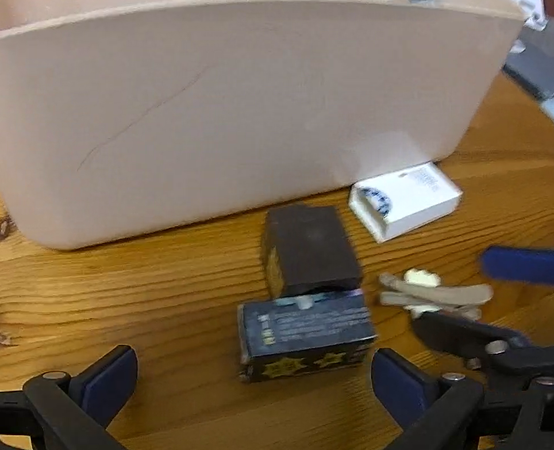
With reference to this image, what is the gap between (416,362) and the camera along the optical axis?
0.176m

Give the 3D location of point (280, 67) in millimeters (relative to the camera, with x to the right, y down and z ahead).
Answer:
(1, -55, 142)

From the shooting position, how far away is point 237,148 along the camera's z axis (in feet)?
0.553

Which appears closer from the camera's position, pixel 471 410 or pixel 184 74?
pixel 471 410

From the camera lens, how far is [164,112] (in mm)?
138

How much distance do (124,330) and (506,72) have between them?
2.074ft

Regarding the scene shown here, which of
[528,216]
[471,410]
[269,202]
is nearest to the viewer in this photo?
[471,410]

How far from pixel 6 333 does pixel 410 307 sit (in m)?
0.182

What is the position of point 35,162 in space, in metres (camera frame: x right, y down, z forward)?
(-0.084, -0.023, 0.132)

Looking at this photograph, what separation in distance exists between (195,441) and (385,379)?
0.073m

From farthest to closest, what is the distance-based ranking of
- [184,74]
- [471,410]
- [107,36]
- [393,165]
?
[393,165] → [184,74] → [107,36] → [471,410]

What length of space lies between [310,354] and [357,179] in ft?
0.349

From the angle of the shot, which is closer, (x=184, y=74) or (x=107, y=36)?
(x=107, y=36)

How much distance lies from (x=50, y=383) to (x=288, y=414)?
9.5 cm

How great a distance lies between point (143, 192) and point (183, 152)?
0.025 metres

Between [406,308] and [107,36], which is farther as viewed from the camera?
[406,308]

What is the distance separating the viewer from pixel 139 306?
0.175 metres

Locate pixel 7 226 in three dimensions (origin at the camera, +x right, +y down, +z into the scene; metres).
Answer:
(-0.139, -0.001, 0.191)

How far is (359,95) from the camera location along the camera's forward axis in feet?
0.561

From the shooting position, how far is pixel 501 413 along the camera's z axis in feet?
0.270

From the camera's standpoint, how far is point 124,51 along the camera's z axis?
4.43 inches

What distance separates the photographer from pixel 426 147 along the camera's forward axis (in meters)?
0.232

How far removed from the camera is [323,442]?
0.148 meters
